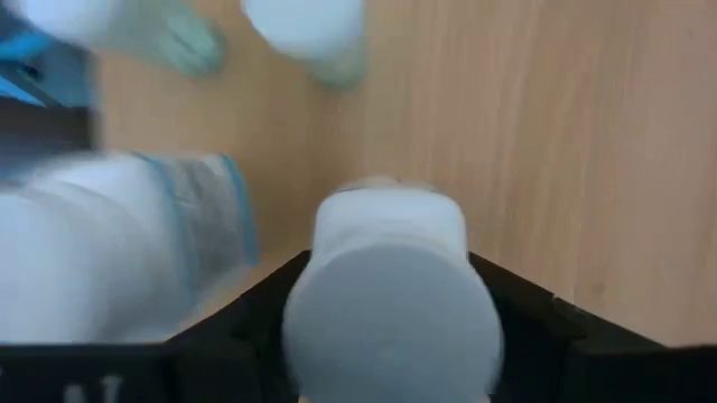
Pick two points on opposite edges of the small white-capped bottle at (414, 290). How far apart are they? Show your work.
Real size ≈ 3.7 cm
Opposite edges: (291, 290), (487, 290)
Size in the image = 487 − 291 = 196 px
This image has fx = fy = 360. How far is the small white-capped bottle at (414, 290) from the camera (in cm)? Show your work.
Depth = focal length × real size ÷ size in the image = 360 × 3.7 ÷ 196 = 6.8 cm
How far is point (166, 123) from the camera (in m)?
0.146
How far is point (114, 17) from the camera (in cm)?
8.6
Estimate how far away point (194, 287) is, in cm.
9.9
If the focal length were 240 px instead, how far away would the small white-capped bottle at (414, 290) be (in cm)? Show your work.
Depth = focal length × real size ÷ size in the image = 240 × 3.7 ÷ 196 = 4.5 cm
